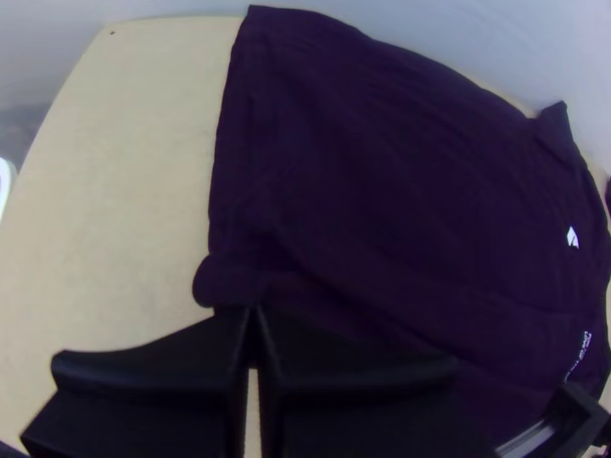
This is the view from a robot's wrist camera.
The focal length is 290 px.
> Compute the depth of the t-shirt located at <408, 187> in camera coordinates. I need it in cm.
23.1 cm.
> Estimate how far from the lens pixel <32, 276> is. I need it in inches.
I'd say 6.0 in.
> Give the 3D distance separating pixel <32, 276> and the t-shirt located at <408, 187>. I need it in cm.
I'd say 31.5 cm.
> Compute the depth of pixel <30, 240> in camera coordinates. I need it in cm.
Approximately 15.9 cm.
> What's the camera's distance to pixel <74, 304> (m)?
It's roughly 0.156 m from the lens.
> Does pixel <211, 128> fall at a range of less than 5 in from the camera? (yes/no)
no
